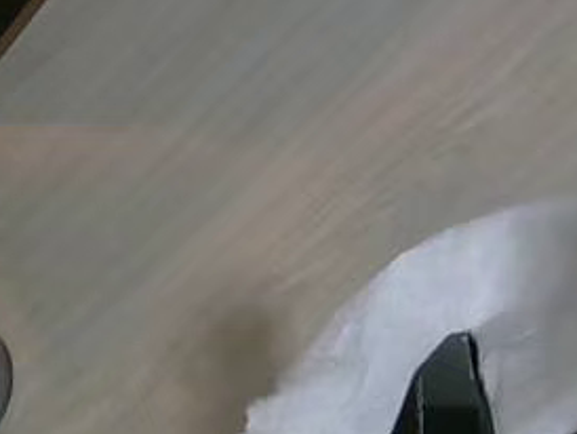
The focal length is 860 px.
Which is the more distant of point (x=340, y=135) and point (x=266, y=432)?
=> Point (x=340, y=135) lies farther out.
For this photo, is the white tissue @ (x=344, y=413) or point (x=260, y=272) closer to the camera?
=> I'd say the white tissue @ (x=344, y=413).
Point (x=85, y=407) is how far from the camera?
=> Around 909 mm.
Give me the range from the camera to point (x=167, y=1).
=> The camera is 955 mm from point (x=167, y=1).
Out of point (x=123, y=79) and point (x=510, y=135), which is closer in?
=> I'd say point (x=510, y=135).
